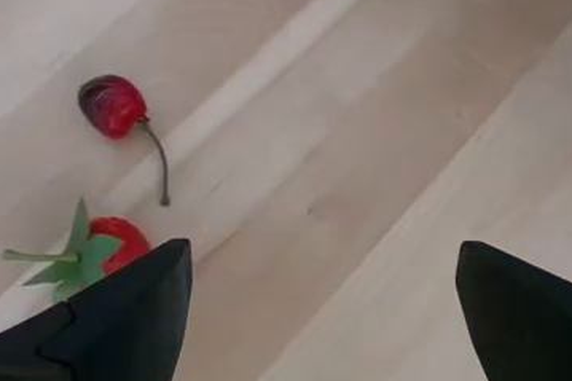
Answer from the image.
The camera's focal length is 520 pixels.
Input: to get to the cherry located at (110,106), which way does the gripper go and how far on each axis
A. right by 7.1 centimetres, up by 1.6 centimetres and forward by 8.6 centimetres B. left by 7.1 centimetres, up by 1.6 centimetres and forward by 8.6 centimetres
Output: B
Input: How much distance separates the camera from the strawberry located at (110,249)?
A. 17.2 centimetres B. 6.1 centimetres C. 3.6 centimetres D. 10.2 centimetres
Output: A
Input: so is the strawberry located at (110,249) left of the tool tip or what
A. Yes B. No
Output: A
